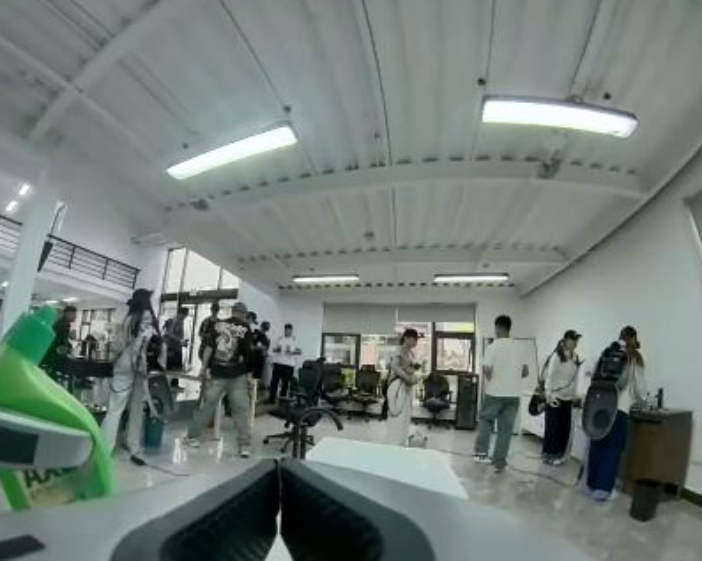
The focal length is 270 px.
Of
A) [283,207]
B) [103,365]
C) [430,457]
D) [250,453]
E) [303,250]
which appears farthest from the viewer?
[303,250]

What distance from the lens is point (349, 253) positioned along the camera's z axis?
470.0cm

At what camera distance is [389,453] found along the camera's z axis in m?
1.406

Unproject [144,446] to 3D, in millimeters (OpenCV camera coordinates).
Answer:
(-2083, 1705, 1850)

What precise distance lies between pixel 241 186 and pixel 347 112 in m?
1.505

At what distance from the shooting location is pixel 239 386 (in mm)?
2548

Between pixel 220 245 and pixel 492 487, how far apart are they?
5.152 m

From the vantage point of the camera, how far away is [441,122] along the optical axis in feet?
7.159

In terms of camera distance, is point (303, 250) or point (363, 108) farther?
point (303, 250)

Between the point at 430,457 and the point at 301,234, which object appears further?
the point at 301,234

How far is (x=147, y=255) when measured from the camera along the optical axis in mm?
5526

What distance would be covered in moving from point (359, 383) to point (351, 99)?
15.716 feet

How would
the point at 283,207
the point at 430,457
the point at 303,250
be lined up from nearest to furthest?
the point at 430,457
the point at 283,207
the point at 303,250

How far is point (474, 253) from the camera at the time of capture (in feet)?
14.135

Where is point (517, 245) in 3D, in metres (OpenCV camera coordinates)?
(2.571, -0.597, 4.085)

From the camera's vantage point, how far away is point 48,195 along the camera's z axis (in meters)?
1.541

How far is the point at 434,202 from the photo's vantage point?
10.733ft

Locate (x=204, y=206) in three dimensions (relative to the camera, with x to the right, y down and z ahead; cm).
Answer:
(-150.2, -84.8, 254.3)

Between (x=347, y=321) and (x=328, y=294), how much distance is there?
0.705 meters

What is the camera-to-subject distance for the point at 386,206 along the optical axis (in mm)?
3400

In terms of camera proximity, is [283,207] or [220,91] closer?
[220,91]

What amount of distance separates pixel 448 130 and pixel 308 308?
4.226m

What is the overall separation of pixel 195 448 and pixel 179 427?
36.19 inches
